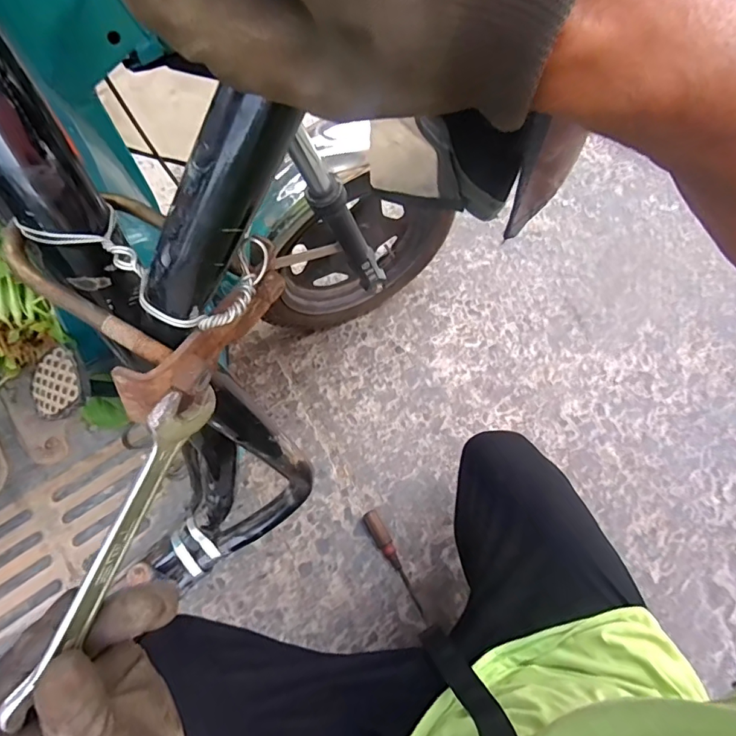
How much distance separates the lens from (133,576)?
22.28 inches

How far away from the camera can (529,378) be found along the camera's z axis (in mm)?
1000

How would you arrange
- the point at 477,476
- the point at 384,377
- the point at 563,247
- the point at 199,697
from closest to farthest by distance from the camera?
the point at 199,697 < the point at 477,476 < the point at 384,377 < the point at 563,247

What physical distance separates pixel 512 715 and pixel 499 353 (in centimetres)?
70.1

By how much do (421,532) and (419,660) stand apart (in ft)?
1.021

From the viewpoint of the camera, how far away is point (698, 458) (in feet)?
3.061

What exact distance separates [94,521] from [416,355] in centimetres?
64.1

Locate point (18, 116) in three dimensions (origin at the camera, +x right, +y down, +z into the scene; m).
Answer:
(-0.156, -0.112, 0.212)

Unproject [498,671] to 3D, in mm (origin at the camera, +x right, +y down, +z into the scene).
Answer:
(143, 330, 531)

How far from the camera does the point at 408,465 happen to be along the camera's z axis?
0.909 metres

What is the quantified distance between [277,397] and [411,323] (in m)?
0.329

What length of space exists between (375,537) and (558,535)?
34.9 centimetres

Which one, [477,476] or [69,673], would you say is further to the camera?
[477,476]

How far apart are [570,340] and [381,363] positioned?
16.67 inches

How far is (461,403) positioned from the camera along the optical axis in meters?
0.970

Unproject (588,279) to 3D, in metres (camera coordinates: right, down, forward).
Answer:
(0.528, -0.211, 1.125)

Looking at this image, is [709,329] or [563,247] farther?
[563,247]

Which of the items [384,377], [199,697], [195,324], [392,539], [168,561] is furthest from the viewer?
[384,377]

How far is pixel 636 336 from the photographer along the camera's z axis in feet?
3.448

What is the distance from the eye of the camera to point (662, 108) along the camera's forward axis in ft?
0.486

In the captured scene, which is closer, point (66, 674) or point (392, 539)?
point (66, 674)

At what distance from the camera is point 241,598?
81.2 centimetres

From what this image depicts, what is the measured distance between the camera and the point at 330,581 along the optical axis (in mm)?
819
